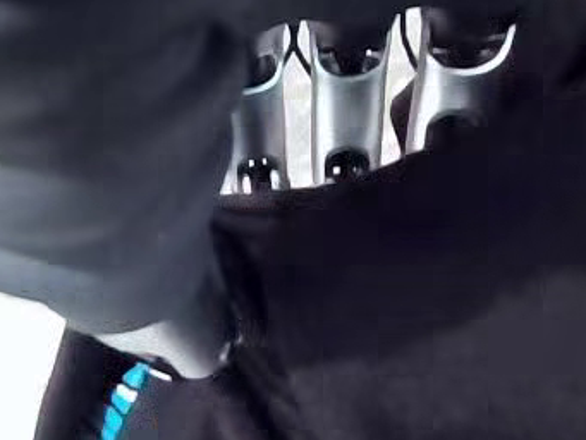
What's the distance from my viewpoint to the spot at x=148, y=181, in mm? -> It's about 66 millimetres away.
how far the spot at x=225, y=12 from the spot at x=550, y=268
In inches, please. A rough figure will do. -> I get 3 inches.
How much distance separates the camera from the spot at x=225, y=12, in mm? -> 63 millimetres, roughly.
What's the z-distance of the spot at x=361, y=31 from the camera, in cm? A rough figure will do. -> Roughly 11 centimetres from the viewpoint.
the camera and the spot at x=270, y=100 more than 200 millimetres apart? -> No.
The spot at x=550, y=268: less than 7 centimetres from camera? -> No.
